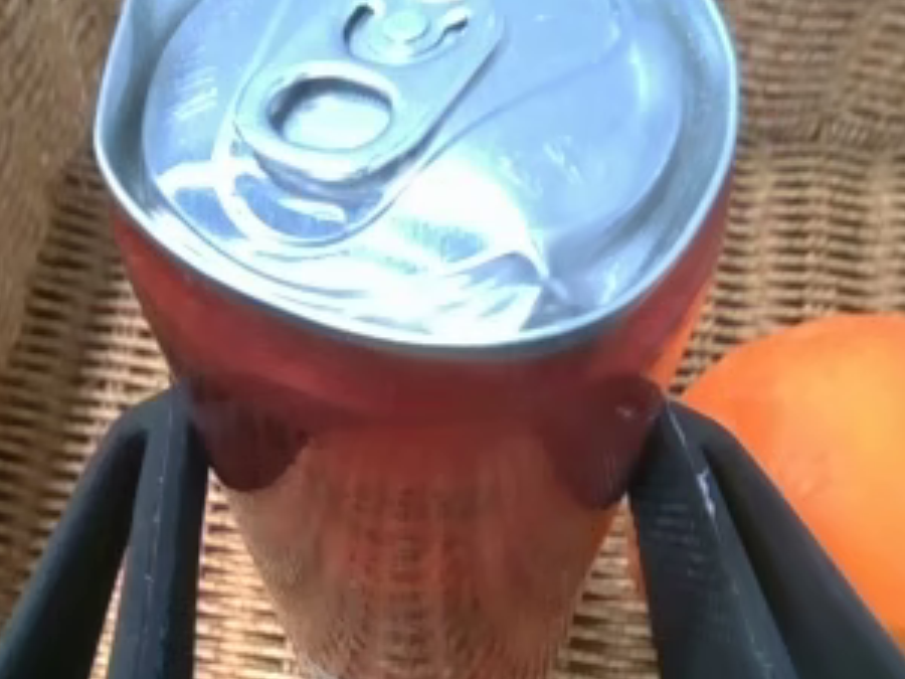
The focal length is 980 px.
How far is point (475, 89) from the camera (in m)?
0.083
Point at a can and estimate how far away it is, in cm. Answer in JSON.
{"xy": [420, 104], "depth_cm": 8.2}
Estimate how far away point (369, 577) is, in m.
0.113
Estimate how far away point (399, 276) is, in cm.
7.7
